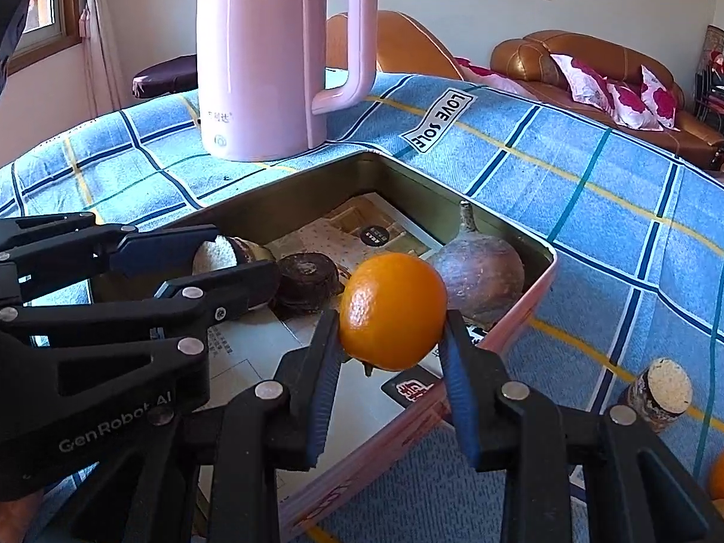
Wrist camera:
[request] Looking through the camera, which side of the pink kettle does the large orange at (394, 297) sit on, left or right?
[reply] right
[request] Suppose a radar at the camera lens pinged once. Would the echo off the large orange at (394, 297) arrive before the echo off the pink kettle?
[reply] yes
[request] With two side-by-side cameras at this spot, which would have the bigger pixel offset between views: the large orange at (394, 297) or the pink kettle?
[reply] the large orange
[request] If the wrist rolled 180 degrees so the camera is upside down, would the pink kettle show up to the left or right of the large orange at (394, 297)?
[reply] right
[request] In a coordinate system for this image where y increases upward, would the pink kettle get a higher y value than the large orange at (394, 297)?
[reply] yes
